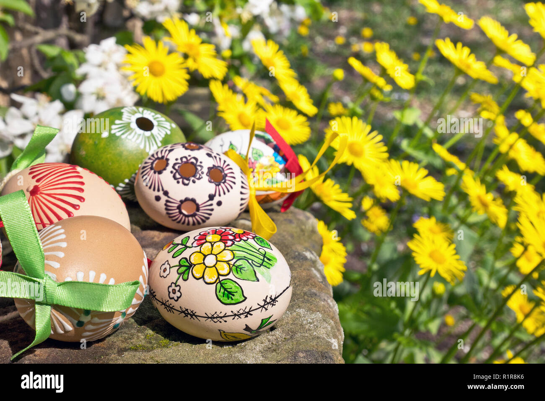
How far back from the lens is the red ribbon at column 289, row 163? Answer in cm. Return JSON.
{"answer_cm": 30}
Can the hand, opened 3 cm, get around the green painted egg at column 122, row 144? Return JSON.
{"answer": false}
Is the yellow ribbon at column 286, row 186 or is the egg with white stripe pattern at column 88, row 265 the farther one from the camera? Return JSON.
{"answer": "yellow ribbon"}
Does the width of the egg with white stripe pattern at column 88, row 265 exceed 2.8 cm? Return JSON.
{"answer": true}
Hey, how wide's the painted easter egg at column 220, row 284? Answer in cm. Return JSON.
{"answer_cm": 4}
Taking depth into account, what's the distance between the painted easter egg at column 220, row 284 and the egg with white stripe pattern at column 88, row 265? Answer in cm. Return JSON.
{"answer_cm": 5}
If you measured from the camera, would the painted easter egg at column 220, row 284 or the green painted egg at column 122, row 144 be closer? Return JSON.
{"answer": "painted easter egg"}
